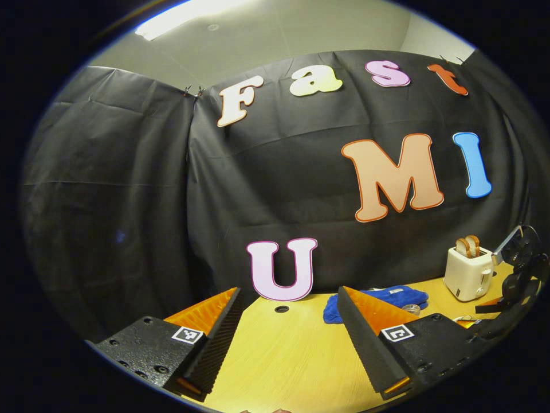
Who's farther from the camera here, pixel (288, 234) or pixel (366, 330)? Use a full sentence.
From the camera's viewpoint, the farther of pixel (288, 234) and pixel (366, 330) is pixel (288, 234).
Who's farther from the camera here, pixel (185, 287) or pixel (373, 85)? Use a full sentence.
From the camera's viewpoint, the farther of pixel (185, 287) and pixel (373, 85) is pixel (185, 287).
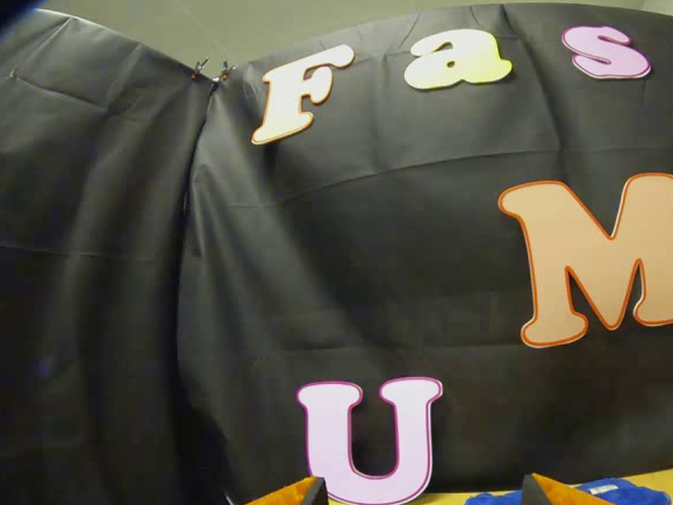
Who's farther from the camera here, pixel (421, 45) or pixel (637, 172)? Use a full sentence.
From the camera's viewpoint, the farther of pixel (421, 45) and pixel (637, 172) is pixel (421, 45).
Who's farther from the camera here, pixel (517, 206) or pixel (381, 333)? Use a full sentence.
From the camera's viewpoint, the farther of pixel (517, 206) and pixel (381, 333) is pixel (381, 333).
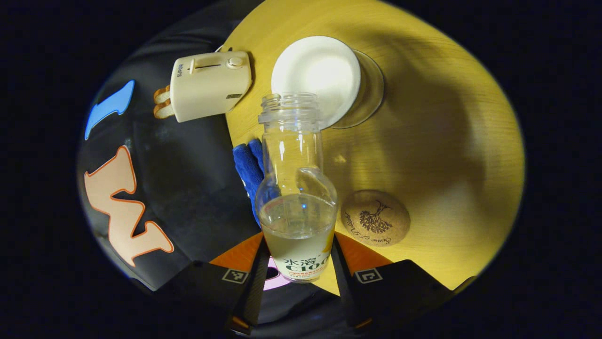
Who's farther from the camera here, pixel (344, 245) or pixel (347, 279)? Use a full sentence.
From the camera's viewpoint, the farther of pixel (344, 245) and pixel (347, 279) is pixel (344, 245).
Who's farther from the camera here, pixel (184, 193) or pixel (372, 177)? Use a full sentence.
From the camera's viewpoint, the farther of pixel (184, 193) and pixel (372, 177) is pixel (184, 193).
